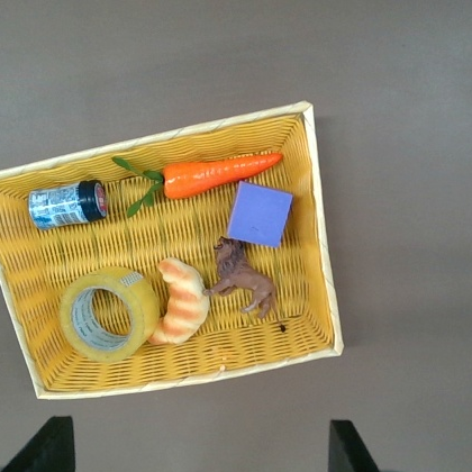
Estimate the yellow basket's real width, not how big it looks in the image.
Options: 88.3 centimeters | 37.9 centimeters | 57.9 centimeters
37.9 centimeters
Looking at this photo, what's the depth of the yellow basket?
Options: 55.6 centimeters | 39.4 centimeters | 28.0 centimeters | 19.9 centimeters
55.6 centimeters
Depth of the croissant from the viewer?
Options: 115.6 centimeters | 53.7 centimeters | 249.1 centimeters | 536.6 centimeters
53.7 centimeters
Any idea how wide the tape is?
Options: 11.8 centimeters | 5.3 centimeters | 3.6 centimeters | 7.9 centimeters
11.8 centimeters
